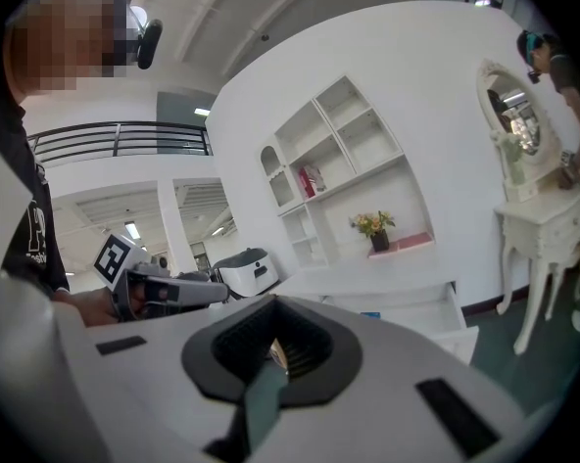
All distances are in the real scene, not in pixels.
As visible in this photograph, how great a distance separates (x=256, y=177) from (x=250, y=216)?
1.693ft

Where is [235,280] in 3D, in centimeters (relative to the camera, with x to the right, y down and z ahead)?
(-49.4, 45.3, 127.7)

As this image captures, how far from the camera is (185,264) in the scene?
1532mm

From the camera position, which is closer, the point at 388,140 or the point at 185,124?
the point at 388,140

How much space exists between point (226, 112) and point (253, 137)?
88.6cm

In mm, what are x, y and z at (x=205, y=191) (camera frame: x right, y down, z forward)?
(-1683, -795, 2628)

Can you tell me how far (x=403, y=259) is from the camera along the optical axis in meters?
0.668

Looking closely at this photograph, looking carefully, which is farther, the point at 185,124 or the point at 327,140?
the point at 185,124

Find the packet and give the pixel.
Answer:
[369, 314]

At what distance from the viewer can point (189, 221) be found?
394.1cm

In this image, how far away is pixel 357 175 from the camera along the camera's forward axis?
0.801 metres

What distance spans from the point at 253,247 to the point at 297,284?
1.173 m

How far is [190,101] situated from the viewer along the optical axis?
308.5cm

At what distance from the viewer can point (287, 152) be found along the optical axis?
1110 millimetres

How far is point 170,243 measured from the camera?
1.474 m

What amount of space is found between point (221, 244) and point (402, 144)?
6.720 m

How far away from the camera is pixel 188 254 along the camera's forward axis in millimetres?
1589

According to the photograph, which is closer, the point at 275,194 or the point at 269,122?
the point at 275,194
